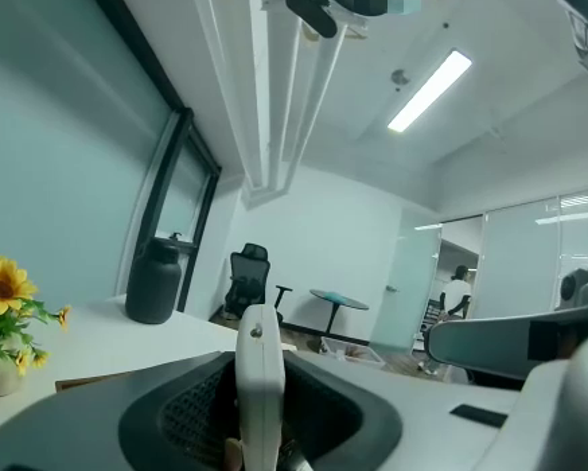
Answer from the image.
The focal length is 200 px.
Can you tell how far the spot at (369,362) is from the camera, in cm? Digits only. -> 186.0
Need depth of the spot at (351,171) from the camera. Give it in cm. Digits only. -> 326.2
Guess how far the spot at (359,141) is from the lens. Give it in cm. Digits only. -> 334.7
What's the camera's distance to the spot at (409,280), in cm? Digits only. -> 323.0
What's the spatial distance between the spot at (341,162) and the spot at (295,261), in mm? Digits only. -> 1756
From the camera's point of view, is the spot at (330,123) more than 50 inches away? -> Yes.
